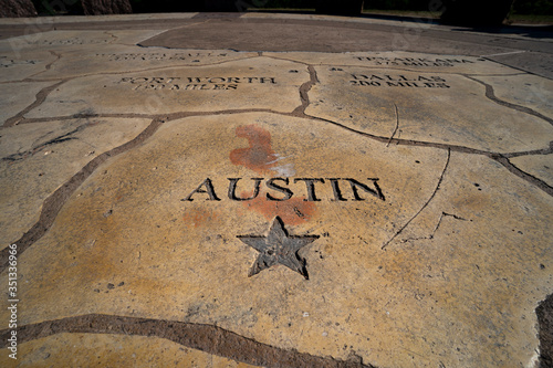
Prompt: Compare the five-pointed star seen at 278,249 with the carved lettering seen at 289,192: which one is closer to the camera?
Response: Closer: the five-pointed star

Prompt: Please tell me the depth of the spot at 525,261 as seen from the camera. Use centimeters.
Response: I'd say 51.5 centimeters.

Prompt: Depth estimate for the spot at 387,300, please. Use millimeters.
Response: About 468 millimeters from the camera.

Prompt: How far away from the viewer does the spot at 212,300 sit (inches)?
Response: The camera is 18.4 inches from the spot at 212,300.

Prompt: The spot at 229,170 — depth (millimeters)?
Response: Roughly 681 millimeters from the viewpoint.

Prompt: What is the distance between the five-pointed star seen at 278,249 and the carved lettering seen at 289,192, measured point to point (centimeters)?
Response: Estimated: 13.1 centimeters.

